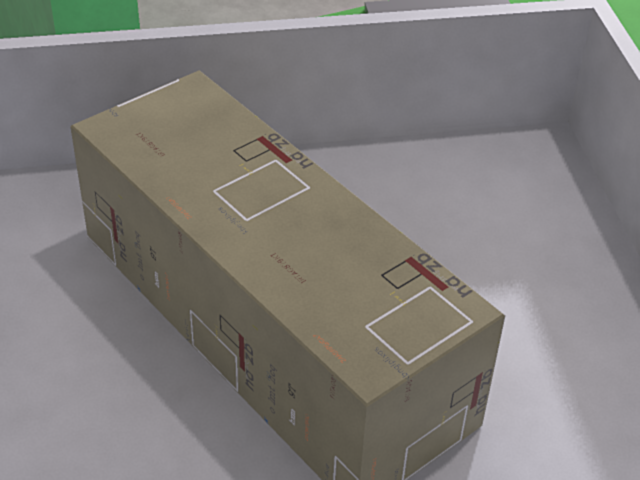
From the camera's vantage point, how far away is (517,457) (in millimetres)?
454

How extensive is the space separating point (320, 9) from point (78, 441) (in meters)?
1.969

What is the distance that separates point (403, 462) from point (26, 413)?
0.156m

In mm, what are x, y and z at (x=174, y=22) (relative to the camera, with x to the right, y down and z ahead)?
(-295, -442, 2288)

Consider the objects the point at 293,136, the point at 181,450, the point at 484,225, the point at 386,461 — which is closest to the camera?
the point at 386,461

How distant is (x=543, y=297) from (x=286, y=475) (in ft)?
0.502

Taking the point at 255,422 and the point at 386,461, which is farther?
the point at 255,422

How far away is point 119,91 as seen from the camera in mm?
552

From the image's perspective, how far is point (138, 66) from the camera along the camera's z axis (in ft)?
1.785

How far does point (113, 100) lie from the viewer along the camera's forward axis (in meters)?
0.555

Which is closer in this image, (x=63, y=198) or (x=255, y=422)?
(x=255, y=422)

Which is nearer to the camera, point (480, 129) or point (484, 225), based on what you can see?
point (484, 225)

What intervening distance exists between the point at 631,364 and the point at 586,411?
36 mm

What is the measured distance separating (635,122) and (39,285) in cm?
28.7

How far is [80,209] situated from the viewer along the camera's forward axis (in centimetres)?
55.3

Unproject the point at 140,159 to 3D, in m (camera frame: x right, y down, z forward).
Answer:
(-0.076, -0.034, 0.475)

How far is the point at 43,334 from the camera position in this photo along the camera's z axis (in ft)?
1.620

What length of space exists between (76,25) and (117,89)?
106.8cm

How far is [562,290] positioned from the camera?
0.522m

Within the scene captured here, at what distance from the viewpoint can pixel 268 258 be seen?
43.4cm

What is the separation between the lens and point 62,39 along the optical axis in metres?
0.532

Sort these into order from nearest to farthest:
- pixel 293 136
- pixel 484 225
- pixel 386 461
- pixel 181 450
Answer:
pixel 386 461 < pixel 181 450 < pixel 484 225 < pixel 293 136

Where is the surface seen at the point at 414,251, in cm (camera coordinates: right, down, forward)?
(3.7, 0.4, 44.0)
